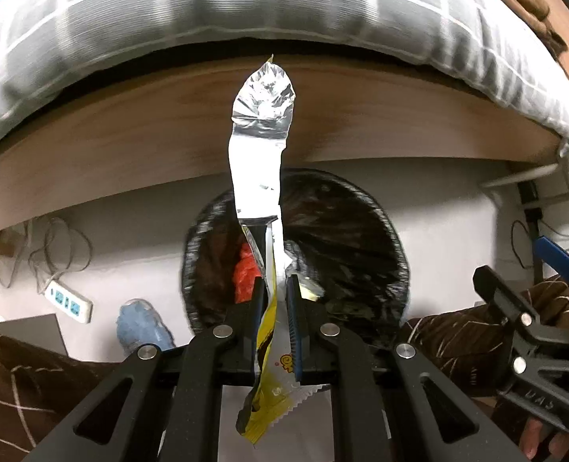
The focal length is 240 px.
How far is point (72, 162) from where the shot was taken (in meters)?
0.16

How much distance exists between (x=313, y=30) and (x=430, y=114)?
0.609ft

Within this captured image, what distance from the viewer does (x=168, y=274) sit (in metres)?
0.49

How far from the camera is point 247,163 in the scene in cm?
9.9

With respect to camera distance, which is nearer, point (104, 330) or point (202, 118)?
point (202, 118)

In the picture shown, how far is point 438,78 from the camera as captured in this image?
15.0 centimetres

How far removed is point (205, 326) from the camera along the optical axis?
0.26 metres

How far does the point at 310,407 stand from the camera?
0.49 meters

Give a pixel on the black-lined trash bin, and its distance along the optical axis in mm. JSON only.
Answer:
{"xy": [355, 221], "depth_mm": 336}

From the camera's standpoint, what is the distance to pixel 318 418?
482 millimetres

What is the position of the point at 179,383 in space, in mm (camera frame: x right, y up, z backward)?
(-27, -40, -50)

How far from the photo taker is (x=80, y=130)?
0.413 feet

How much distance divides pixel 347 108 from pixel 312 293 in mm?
352

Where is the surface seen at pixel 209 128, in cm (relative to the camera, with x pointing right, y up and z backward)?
(-6.3, 8.7, -18.6)

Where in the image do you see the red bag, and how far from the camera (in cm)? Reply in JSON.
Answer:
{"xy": [246, 276], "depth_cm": 40.2}

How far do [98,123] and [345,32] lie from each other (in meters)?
0.17

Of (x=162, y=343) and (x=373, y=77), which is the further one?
(x=162, y=343)

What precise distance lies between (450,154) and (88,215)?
2.648ft

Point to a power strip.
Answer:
(68, 307)

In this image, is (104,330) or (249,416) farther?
(104,330)
